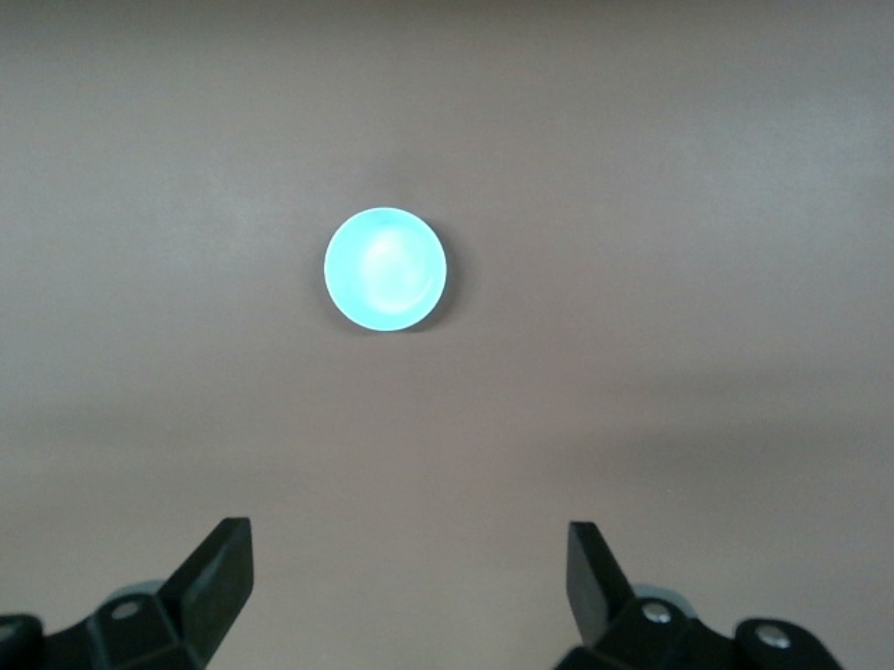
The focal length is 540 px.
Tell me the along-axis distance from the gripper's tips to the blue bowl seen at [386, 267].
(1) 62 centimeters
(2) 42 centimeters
2
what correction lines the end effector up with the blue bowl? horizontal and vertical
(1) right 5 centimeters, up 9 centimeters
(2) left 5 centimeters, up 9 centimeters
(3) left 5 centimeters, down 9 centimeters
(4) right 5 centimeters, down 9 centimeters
2
